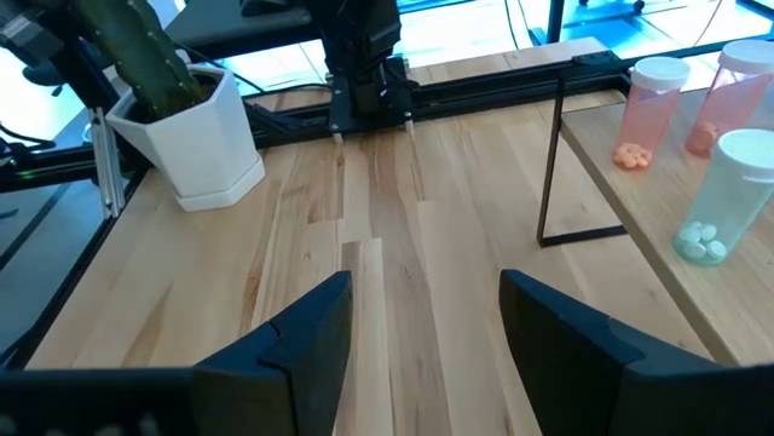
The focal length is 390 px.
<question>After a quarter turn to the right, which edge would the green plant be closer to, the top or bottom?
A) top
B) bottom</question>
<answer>A</answer>
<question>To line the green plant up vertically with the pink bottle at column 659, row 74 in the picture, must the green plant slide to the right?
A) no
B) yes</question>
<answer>B</answer>
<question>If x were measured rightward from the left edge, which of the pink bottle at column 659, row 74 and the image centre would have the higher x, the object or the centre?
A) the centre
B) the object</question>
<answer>B</answer>
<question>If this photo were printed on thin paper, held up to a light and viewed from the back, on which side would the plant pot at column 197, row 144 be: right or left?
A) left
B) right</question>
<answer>B</answer>
